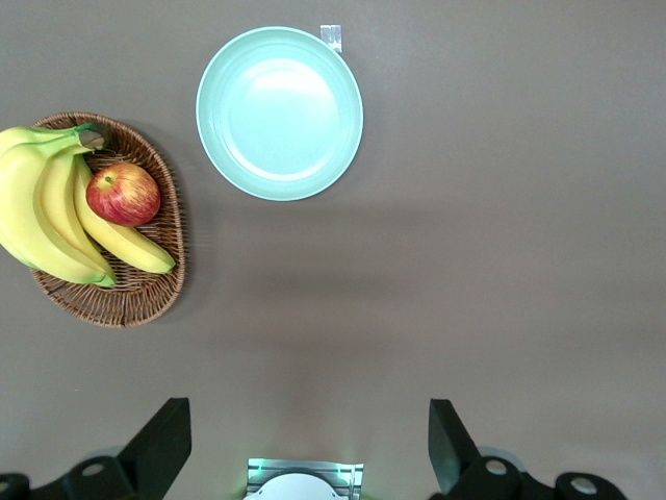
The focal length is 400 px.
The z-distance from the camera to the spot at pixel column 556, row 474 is 69.6 cm.
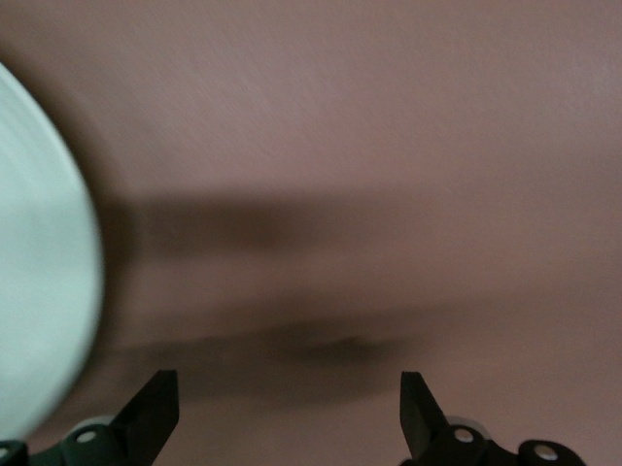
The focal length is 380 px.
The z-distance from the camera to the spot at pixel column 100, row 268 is 14.6 cm.
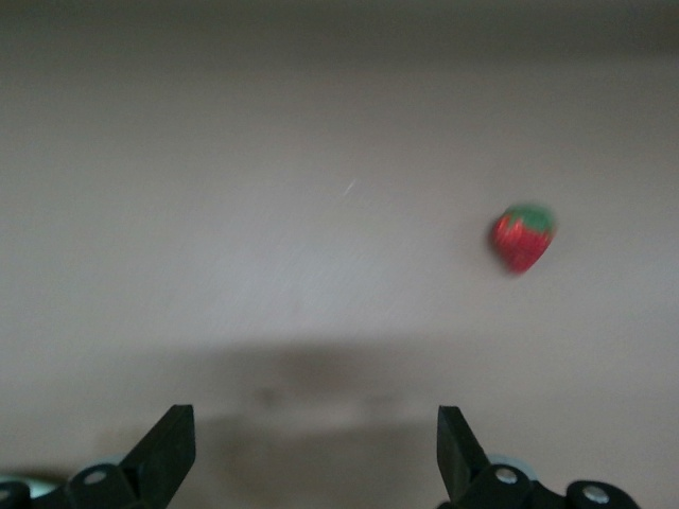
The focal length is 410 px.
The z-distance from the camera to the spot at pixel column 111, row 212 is 22.1 cm.
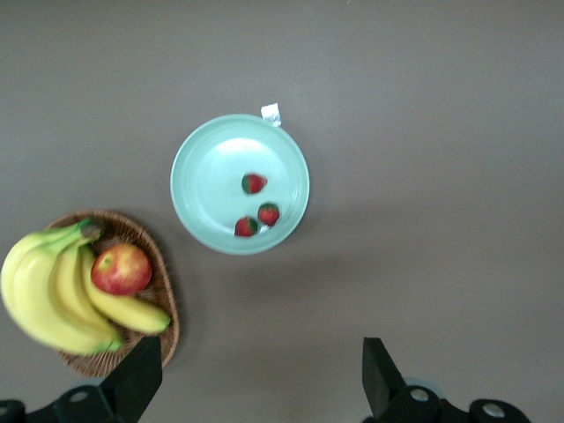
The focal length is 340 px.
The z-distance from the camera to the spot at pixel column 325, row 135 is 49.7 cm.
